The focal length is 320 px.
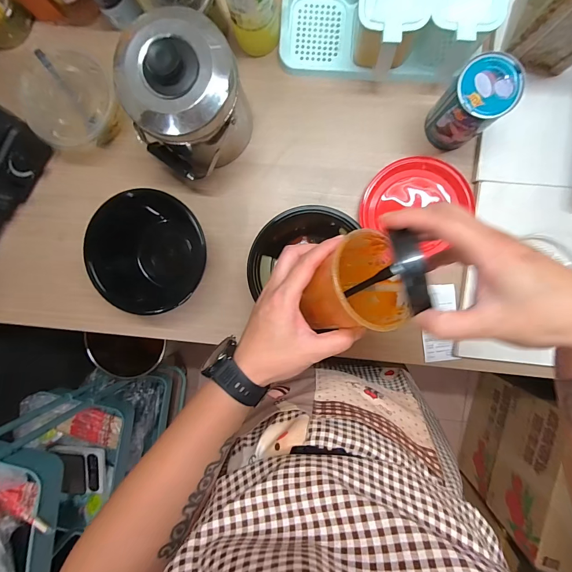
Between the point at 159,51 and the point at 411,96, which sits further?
the point at 411,96

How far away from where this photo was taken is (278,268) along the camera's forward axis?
0.311 metres

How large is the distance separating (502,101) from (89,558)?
2.038 ft

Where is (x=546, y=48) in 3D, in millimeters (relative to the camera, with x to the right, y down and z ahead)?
(340, -309, 420)

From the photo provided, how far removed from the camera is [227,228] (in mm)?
509

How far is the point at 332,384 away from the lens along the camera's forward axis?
45.1cm

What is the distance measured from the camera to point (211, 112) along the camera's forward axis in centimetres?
36.3

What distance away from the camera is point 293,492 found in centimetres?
26.1

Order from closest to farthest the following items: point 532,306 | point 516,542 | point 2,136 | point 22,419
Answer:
point 532,306, point 2,136, point 22,419, point 516,542

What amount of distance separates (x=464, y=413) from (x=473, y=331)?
1.300 metres

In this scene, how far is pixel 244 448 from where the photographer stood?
38.2cm

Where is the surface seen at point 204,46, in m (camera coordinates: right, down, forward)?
(-0.089, -0.263, 0.353)

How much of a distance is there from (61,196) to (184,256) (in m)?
0.226

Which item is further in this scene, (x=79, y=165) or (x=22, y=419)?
(x=22, y=419)

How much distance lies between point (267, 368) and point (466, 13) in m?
0.467

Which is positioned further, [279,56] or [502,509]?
[502,509]

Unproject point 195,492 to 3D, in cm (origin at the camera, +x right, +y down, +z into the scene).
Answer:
(-8.2, 18.8, 29.5)

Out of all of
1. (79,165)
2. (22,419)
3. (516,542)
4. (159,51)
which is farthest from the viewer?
(516,542)

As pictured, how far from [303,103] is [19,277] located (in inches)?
21.47

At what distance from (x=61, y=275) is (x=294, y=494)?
0.514 metres

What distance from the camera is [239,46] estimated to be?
485 millimetres

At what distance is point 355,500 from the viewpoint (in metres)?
0.243

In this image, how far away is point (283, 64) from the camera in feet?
1.586
